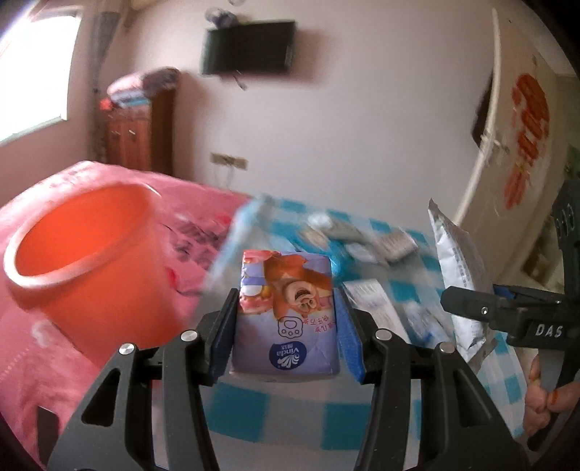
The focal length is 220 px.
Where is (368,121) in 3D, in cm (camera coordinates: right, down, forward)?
(52.8, -74.0, 122.9)

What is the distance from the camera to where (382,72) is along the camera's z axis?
1020mm

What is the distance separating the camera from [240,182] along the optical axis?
175.4 centimetres

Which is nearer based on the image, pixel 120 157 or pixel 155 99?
pixel 155 99

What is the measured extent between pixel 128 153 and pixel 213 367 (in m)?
2.295

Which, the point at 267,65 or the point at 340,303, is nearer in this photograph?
the point at 340,303

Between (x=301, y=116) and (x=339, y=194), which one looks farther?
(x=339, y=194)

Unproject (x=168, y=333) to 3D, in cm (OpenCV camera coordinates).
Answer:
(-14.9, 12.2, 23.2)

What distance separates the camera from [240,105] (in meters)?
1.427

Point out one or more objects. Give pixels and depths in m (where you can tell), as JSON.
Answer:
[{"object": "orange bin", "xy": [83, 254]}, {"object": "purple tissue pack", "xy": [286, 312], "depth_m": 0.094}]

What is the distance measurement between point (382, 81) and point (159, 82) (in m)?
1.653

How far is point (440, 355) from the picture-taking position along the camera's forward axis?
56 millimetres

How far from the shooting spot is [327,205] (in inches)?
63.91

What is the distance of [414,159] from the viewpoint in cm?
124.2

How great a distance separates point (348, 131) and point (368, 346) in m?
1.483

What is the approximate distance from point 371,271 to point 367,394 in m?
0.223

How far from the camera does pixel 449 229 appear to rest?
12.8 cm

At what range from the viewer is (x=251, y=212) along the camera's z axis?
0.454m
